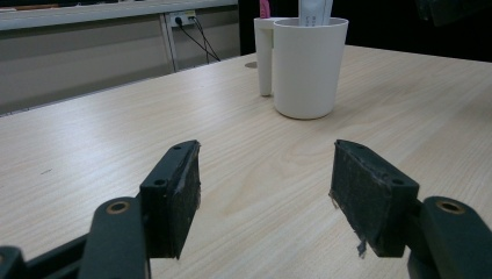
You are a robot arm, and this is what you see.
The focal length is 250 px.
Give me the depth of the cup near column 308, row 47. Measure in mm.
236 mm

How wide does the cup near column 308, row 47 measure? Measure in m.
0.068 m

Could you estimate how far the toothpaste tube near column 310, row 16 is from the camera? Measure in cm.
26.1 cm

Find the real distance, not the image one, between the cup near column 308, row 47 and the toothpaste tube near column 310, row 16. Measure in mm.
49 mm

